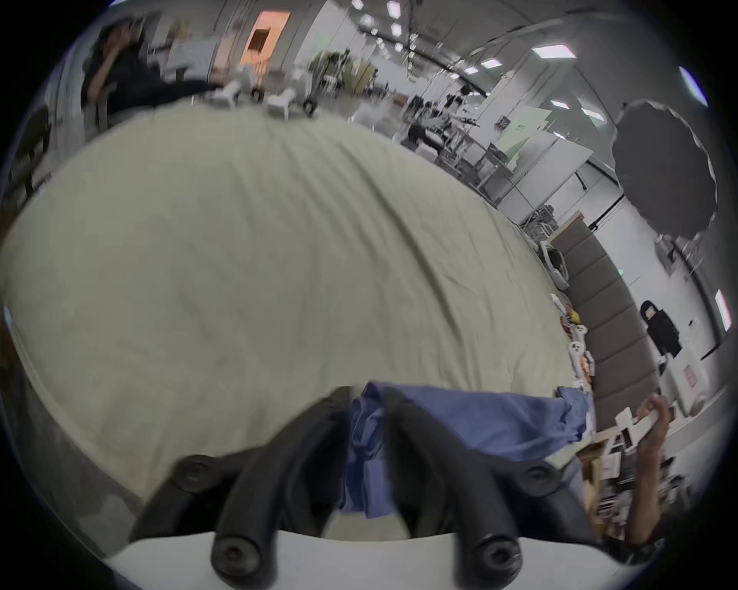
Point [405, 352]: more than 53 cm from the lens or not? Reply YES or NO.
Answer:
NO
